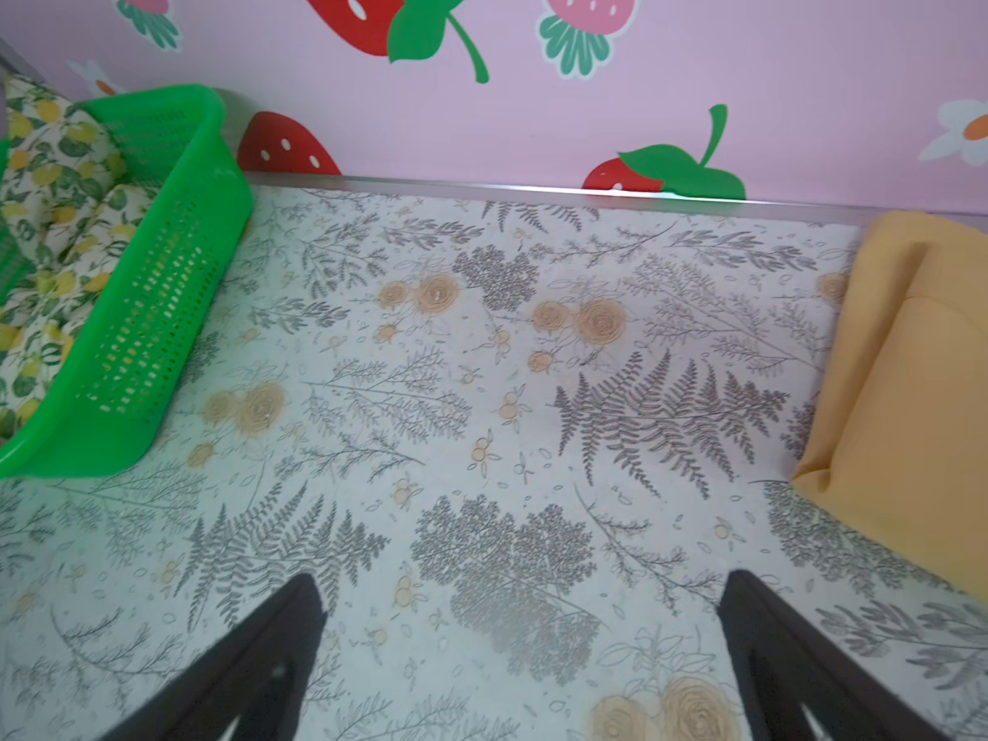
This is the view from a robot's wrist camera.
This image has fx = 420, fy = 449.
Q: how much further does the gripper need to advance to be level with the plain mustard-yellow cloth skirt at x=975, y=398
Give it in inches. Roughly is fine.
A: 6
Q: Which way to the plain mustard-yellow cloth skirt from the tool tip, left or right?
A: right
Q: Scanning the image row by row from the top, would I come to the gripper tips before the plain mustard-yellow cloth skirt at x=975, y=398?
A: no
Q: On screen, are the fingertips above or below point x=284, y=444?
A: below
